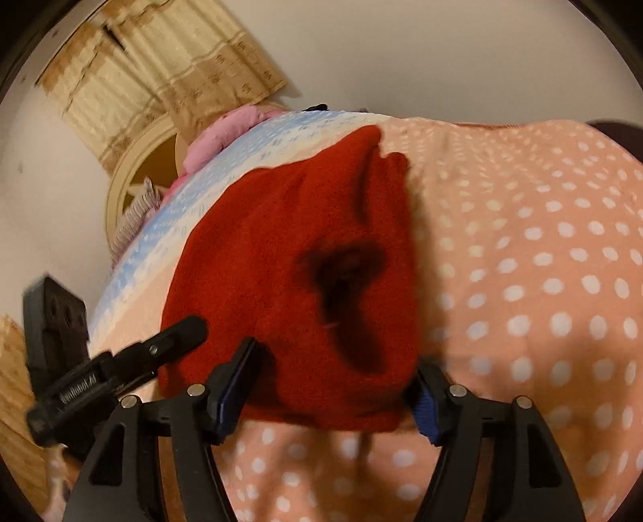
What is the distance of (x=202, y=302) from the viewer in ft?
0.500

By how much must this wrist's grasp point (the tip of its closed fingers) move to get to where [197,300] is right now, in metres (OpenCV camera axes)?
(-0.090, -0.021, 0.028)

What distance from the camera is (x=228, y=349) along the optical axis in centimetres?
12.3

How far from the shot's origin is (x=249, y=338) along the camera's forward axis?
10.2cm

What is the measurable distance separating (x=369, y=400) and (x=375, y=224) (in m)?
0.082

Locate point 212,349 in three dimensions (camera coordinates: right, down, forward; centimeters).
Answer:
(-6.3, 4.0, 12.7)

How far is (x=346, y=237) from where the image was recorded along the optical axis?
11.0 centimetres

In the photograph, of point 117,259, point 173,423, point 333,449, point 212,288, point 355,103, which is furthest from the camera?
point 355,103

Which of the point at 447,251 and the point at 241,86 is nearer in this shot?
the point at 447,251

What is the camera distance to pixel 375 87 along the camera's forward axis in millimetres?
1294

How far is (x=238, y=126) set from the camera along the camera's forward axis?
3.496 feet

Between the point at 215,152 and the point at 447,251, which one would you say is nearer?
the point at 447,251

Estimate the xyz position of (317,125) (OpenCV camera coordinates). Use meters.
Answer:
(-0.015, -0.368, 0.513)

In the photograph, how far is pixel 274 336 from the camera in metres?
0.104

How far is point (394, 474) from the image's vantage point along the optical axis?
0.252ft

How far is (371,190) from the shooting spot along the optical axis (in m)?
0.134

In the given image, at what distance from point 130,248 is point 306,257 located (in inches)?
56.27

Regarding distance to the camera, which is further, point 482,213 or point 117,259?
point 117,259

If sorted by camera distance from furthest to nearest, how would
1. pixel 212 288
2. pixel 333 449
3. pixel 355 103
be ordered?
1. pixel 355 103
2. pixel 212 288
3. pixel 333 449

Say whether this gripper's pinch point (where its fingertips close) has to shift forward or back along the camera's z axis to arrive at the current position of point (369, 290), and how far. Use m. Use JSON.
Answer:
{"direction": "back", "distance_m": 0.022}

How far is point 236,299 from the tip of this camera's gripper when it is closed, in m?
0.056

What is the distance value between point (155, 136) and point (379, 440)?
6.307 ft

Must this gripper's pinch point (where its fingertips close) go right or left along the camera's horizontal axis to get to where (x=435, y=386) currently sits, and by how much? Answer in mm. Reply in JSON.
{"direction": "right", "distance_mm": 38}

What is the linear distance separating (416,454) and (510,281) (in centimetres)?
8.5

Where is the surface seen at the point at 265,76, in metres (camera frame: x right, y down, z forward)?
(-0.397, -1.369, 1.227)

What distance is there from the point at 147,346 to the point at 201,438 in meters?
0.089

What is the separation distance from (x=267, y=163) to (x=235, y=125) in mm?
909
